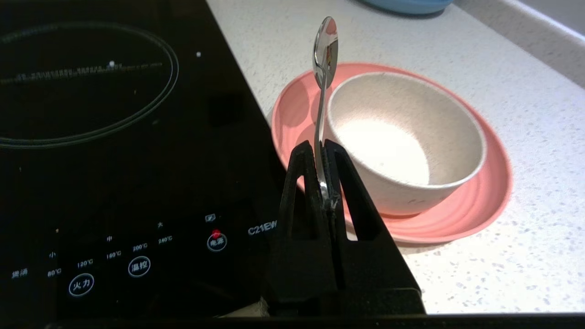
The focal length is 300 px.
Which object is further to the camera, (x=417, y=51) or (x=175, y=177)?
(x=417, y=51)

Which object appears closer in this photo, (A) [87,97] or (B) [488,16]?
(A) [87,97]

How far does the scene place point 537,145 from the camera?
0.30 m

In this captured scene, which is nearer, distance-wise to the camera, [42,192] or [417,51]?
[42,192]

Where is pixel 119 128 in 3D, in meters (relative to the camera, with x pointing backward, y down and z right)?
(-0.243, -0.033, -0.142)

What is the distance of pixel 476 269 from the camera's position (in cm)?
21.0

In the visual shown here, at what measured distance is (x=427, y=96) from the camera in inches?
9.60

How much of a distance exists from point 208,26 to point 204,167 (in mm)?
218

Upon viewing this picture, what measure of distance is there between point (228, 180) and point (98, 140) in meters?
0.11

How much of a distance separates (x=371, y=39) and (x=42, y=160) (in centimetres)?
38.4

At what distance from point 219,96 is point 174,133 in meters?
0.06

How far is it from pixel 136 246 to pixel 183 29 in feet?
0.89

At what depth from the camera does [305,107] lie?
0.878ft

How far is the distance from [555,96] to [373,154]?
29.2 cm

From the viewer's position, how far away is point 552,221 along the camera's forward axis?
24.3 centimetres

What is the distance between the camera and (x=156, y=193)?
20.8 cm

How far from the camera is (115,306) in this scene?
0.16 metres

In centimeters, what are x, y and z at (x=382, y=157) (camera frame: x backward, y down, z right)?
(-25.7, -1.0, 7.8)

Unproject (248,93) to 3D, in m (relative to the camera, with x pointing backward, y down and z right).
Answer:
(-0.289, -0.073, -0.042)

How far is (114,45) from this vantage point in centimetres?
31.3

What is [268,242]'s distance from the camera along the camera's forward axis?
19.4 cm
